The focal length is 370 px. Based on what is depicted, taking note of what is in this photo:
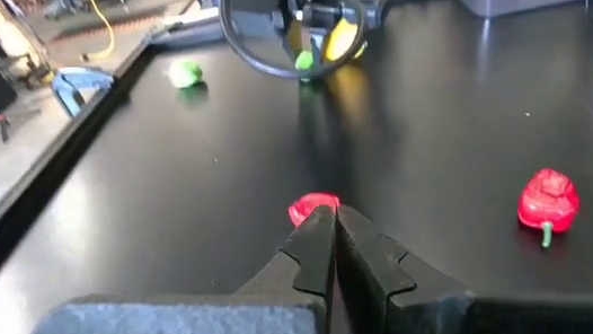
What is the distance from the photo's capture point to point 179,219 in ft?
0.94

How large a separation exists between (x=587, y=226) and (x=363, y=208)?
130 millimetres

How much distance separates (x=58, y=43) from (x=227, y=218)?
4404mm

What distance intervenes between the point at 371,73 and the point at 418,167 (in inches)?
6.19

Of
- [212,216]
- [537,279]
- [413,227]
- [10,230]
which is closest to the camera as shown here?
[537,279]

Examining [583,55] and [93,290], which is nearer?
[93,290]

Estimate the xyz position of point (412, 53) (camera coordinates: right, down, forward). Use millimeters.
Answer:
(130, -128, 405)

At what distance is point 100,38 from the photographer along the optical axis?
3.55 m

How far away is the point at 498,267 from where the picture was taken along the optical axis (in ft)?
0.65

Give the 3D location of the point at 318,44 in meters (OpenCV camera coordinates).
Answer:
(0.022, -0.121, 0.359)

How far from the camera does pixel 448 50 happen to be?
0.39 metres

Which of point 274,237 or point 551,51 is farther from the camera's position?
point 551,51

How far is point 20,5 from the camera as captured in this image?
3.98 metres

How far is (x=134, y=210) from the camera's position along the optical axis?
308mm

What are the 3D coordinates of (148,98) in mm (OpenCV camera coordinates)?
(-190, -88, 470)

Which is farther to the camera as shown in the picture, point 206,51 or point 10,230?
point 206,51

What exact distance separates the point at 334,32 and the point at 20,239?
339 mm

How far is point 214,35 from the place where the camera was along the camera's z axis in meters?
0.59

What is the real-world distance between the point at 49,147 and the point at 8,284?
0.556ft

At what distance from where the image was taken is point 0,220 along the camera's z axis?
0.32 meters

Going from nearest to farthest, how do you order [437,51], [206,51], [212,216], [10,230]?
1. [212,216]
2. [10,230]
3. [437,51]
4. [206,51]

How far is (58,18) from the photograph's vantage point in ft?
14.82

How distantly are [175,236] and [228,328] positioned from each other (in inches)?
10.05
